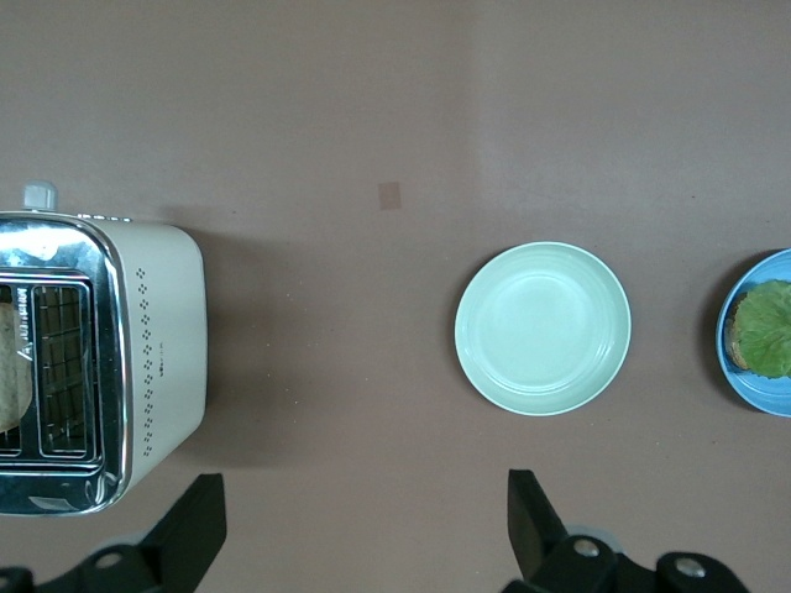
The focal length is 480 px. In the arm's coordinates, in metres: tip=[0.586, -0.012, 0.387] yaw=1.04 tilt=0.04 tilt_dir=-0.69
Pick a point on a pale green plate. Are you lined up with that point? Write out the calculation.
Pale green plate: pixel (543, 326)
Where the gripper would land: (392, 312)
Gap right in the picture ≈ 0.173 m
Gap up in the picture ≈ -0.020 m
Picture right, in the arm's axes = (cos(yaw), sin(yaw)) = (cos(1.04), sin(1.04)) = (0.506, 0.862)
Picture up, in the arm's axes = (-sin(yaw), cos(yaw)) = (-0.862, 0.506)
Move = gap right × picture right + gap up × picture up = 0.173 × (0.506, 0.862) + (-0.020) × (-0.862, 0.506) = (0.105, 0.139) m
Target = tip + move = (0.586, -0.012) + (0.105, 0.139) = (0.691, 0.127) m
Length of the move = √(0.105² + 0.139²) = 0.174 m
Lined up (within 0.02 m)? 0.174 ≥ 0.02, so no
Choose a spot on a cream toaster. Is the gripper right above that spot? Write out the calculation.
Cream toaster: pixel (100, 365)
Where the gripper would land: (392, 312)
Gap right in the picture ≈ -0.228 m
Gap up in the picture ≈ -0.011 m
Picture right, in the arm's axes = (cos(yaw), sin(yaw)) = (cos(1.04), sin(1.04)) = (0.506, 0.862)
Picture up, in the arm's axes = (-sin(yaw), cos(yaw)) = (-0.862, 0.506)
Move = gap right × picture right + gap up × picture up = -0.228 × (0.506, 0.862) + (-0.011) × (-0.862, 0.506) = (-0.106, -0.202) m
Target = tip + move = (0.586, -0.012) + (-0.106, -0.202) = (0.480, -0.214) m
Length of the move = √((-0.106)² + (-0.202)²) = 0.228 m
Lined up (within 0.02 m)? 0.228 ≥ 0.02, so no
